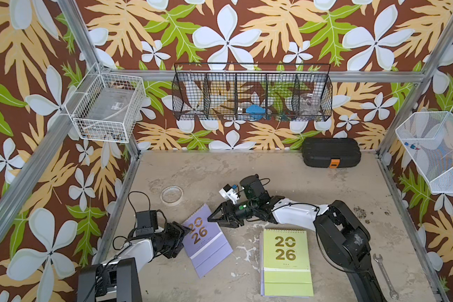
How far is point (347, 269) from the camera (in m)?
0.587
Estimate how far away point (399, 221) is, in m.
1.004
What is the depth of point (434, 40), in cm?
87.3
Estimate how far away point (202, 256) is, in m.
0.893
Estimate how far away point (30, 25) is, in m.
0.658
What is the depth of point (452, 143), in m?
0.836
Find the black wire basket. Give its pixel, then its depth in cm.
(218, 92), 101.4 cm
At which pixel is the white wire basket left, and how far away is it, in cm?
(106, 108), 86.7 cm
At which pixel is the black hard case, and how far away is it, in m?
(324, 152), 1.169 m
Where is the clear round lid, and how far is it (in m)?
(172, 195), 1.075 m
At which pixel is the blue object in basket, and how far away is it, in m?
(254, 111), 0.959 m
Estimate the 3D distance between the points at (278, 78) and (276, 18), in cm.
19.5
